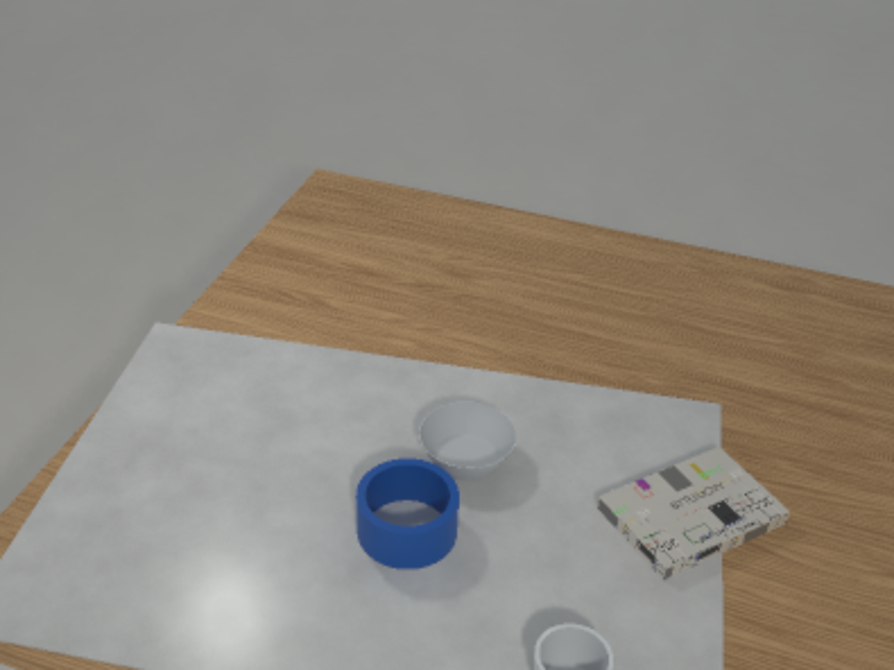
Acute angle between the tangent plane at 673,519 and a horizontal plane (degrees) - 0 deg
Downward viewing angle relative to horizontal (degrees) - 38 deg
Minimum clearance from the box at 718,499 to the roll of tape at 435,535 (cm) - 14 centimeters
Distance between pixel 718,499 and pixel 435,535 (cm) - 27 centimeters
